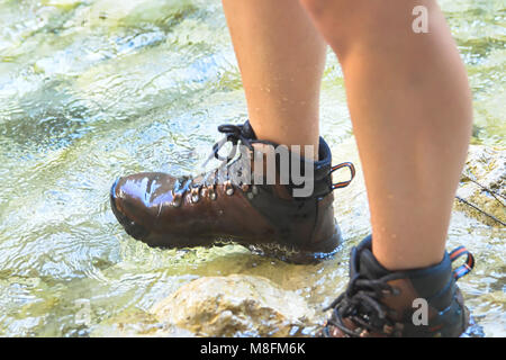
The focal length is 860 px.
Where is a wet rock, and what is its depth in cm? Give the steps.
Position in the image: (235, 307)
Opposite edges: (155, 305), (313, 311)
Size in pixels = √((313 − 155)² + (311 − 305)²) = 158 px
Physical size ≈ 17.7 cm
Distance = focal length × physical size / size in pixels = 860 × 17.7 / 158 = 96.3 cm
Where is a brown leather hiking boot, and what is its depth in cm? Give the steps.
Position in the image: (236, 203)
Opposite edges: (110, 200), (331, 203)
Size in pixels = √((331 − 110)² + (203 − 200)²) = 221 px
Physical size ≈ 27.0 cm
Distance = focal length × physical size / size in pixels = 860 × 27.0 / 221 = 105.1 cm
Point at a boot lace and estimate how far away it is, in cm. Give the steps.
Position in the image: (215, 173)
Opposite edges: (179, 205), (243, 125)
Size in pixels = √((243 − 179)² + (205 − 125)²) = 102 px
Physical size ≈ 12.7 cm
Distance = focal length × physical size / size in pixels = 860 × 12.7 / 102 = 107.1 cm
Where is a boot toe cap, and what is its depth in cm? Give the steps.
Position in the image: (128, 207)
Opposite edges: (117, 179), (139, 239)
Size in pixels = √((139 − 117)² + (239 − 179)²) = 64 px
Physical size ≈ 8.2 cm
Distance = focal length × physical size / size in pixels = 860 × 8.2 / 64 = 110.2 cm
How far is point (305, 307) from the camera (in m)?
0.995
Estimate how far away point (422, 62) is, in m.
0.786
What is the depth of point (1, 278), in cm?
110.8
